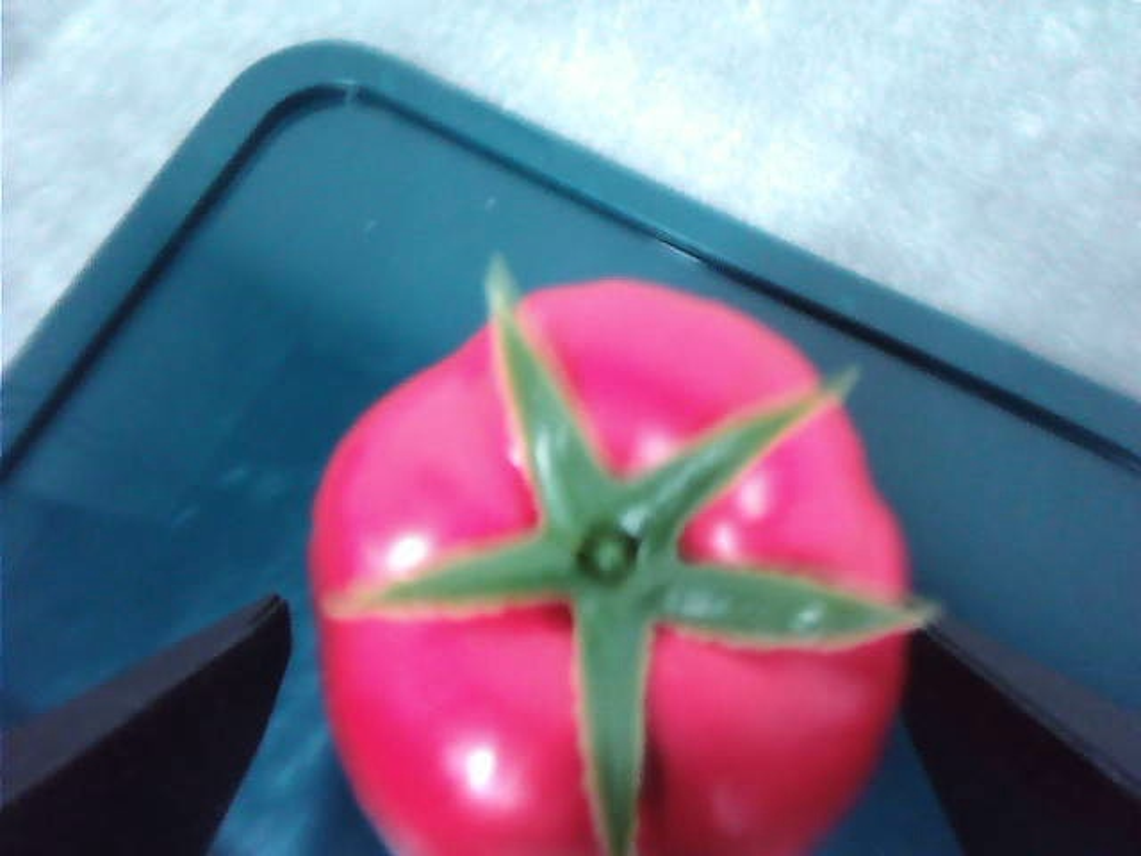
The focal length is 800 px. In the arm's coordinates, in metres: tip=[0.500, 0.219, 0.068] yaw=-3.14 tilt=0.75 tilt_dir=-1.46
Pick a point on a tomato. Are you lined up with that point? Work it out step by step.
Tomato: at (607, 591)
Spot straight below the gripper: (591, 618)
Offset right in the picture ≈ 0.006 m
Offset up in the picture ≈ -0.004 m
Picture right, in the arm's axes = (cos(yaw), sin(yaw)) = (cos(-3.14), sin(-3.14)) = (-1.000, -0.002)
Picture up, in the arm's axes = (-sin(yaw), cos(yaw)) = (0.002, -1.000)
Move = offset right × picture right + offset up × picture up = 0.006 × (-1.000, -0.002) + (-0.004) × (0.002, -1.000) = (-0.006, 0.004) m
Goal = tip + move = (0.500, 0.219) + (-0.006, 0.004) = (0.494, 0.223) m
Length of the move = √((-0.006)² + 0.004²) = 0.007 m
Lined up (within 0.02 m)? 0.007 < 0.02, so yes
